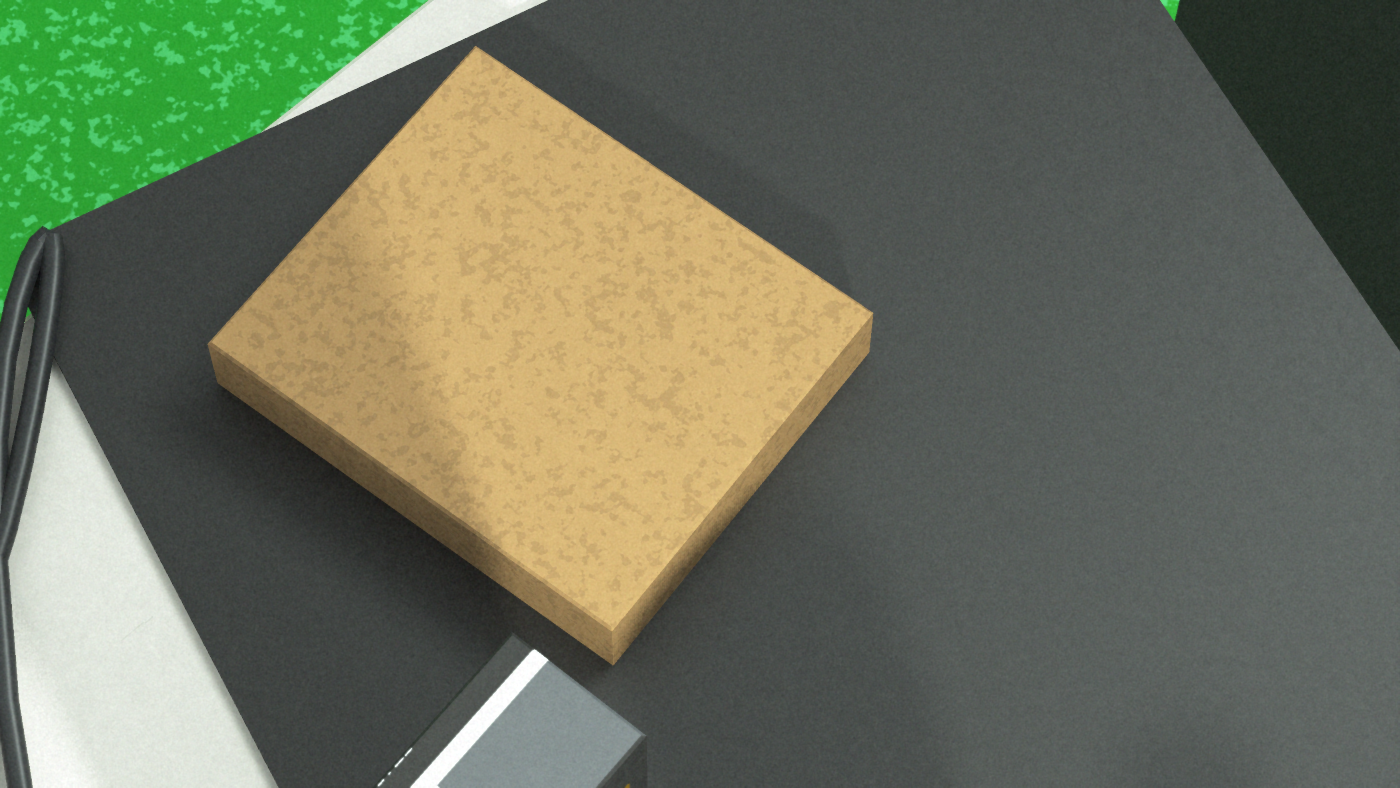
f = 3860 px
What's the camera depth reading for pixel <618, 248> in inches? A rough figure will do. 41 inches
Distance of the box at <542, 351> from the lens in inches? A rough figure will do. 40 inches
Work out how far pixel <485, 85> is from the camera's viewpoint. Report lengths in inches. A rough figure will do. 41 inches
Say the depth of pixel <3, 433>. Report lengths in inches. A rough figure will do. 41 inches
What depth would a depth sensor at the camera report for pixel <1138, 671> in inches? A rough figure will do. 40 inches
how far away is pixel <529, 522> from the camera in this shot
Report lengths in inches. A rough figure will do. 39 inches
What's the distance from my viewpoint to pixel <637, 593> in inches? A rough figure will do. 39 inches
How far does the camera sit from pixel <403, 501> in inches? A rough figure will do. 40 inches
